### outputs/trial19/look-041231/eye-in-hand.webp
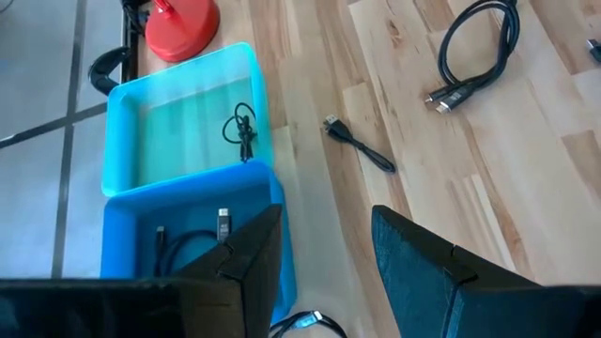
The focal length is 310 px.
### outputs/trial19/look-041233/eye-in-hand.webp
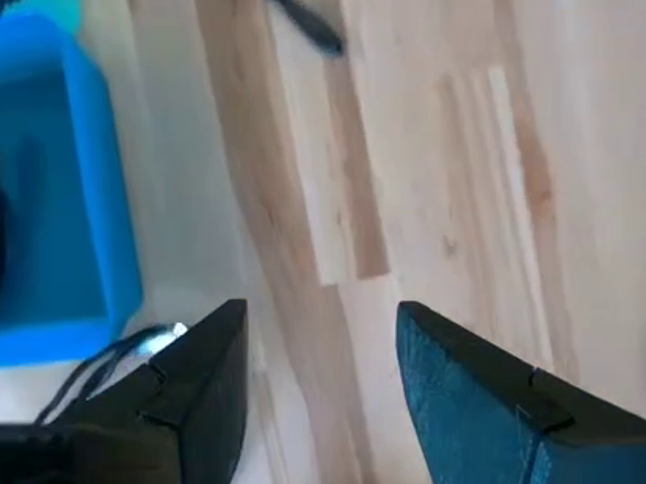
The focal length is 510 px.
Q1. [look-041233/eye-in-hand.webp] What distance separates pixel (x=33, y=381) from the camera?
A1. 33.2 centimetres

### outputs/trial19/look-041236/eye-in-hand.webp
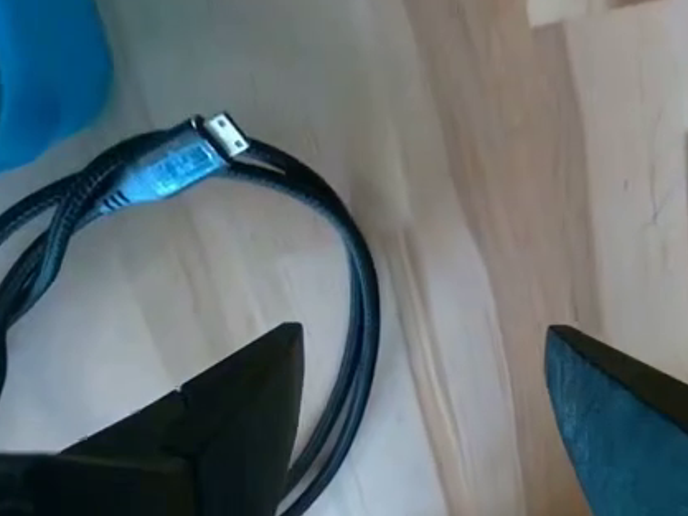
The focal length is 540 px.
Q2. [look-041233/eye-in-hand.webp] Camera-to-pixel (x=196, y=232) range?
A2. 32.6 centimetres

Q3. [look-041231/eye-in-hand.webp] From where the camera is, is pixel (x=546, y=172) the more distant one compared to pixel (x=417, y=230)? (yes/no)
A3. yes

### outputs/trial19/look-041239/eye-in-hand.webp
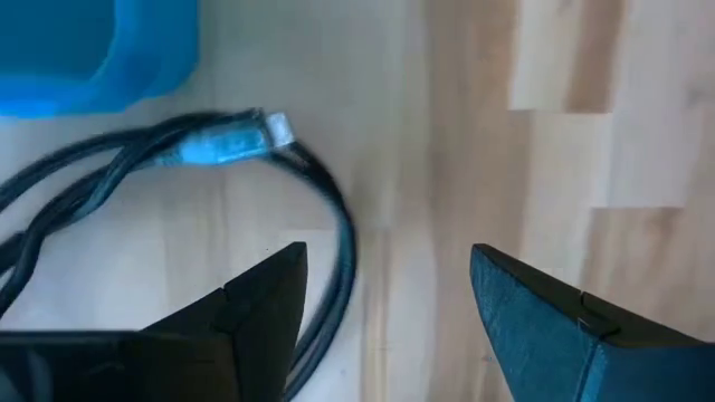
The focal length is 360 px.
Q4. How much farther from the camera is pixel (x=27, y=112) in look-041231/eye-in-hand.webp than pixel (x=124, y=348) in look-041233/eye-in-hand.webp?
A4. 187.6 centimetres

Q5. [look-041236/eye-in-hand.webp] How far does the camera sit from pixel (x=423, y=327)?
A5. 17.8 centimetres

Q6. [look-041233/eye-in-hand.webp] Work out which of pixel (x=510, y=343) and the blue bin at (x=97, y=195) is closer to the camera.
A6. the blue bin at (x=97, y=195)

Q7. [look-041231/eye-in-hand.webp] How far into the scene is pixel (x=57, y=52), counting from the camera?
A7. 231.5 centimetres

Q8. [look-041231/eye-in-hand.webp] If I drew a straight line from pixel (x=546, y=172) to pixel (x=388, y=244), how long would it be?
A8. 35.7 centimetres

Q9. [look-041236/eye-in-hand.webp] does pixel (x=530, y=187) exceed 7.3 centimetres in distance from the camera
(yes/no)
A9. yes

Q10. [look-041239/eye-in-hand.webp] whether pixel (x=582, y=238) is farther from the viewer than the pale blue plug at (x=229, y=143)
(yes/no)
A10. yes

